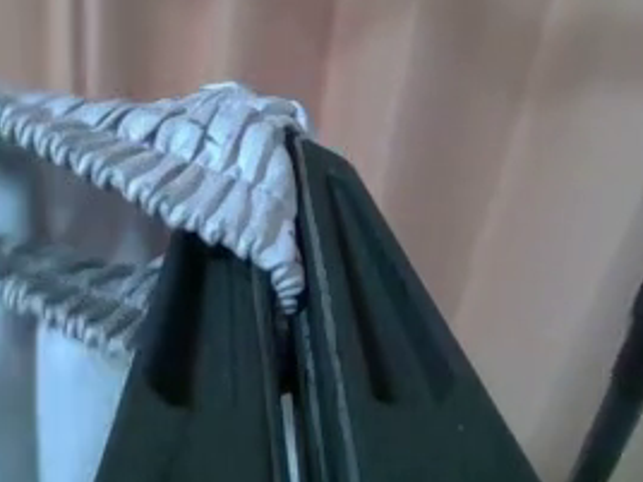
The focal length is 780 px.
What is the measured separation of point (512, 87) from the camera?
0.713m

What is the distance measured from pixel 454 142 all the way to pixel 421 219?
95mm

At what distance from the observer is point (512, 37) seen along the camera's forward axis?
0.687 metres

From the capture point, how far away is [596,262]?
2.590 ft

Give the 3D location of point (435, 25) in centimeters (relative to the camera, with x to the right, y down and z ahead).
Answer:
(10.1, -19.4, 70.5)

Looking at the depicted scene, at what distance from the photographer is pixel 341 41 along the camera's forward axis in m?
0.745

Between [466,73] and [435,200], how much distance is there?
0.138 meters

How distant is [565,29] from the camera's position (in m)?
0.675

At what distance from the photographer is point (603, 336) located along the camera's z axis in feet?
2.736

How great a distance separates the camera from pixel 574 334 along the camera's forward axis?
2.762 ft

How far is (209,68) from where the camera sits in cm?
79.8

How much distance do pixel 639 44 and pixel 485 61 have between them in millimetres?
121

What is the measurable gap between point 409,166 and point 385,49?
0.121 meters

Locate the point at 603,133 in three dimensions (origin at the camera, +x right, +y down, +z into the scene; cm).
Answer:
(24.6, -9.6, 71.8)

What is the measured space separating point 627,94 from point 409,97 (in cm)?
18.5

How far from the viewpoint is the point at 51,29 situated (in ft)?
2.734

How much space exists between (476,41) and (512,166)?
128mm

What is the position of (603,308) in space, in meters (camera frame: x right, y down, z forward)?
(0.275, 0.065, 0.815)
